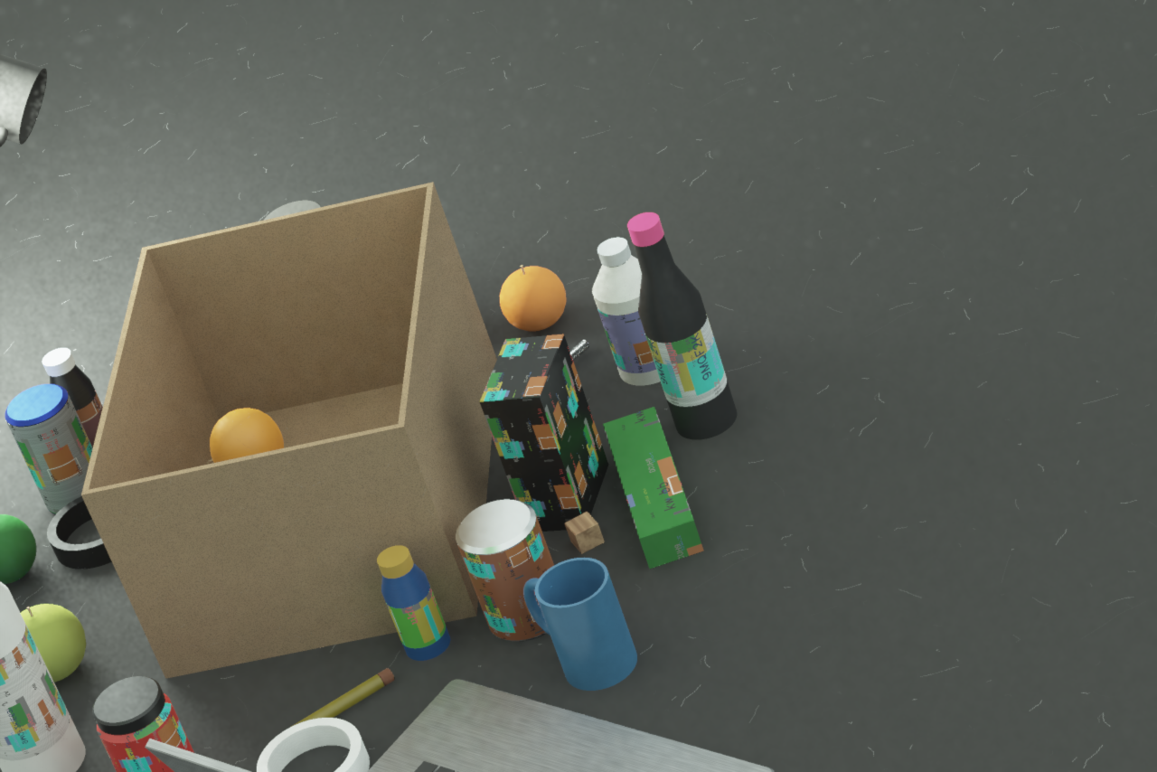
> The jar @ (136, 722) — depth?
a) 5.9 ft
b) 9.5 ft
c) 3.6 ft
b) 9.5 ft
> Length of the straight line joining the bottle @ (680, 337) and the jar @ (136, 722)?
a) 1.0 ft
b) 2.0 ft
b) 2.0 ft
> Is the bottle @ (680, 337) less than 20 ft from the camera?
a) No
b) Yes
b) Yes
> Determine whether the can @ (51, 442) is positioned at a distance of less than 5 ft from the camera.
a) Yes
b) No
b) No
> For this image, determine the depth of the surface at (1001, 532).
a) 9.6 ft
b) 17.4 ft
a) 9.6 ft
> For this image, determine the depth of the surface at (856, 590).
a) 16.3 ft
b) 9.5 ft
b) 9.5 ft
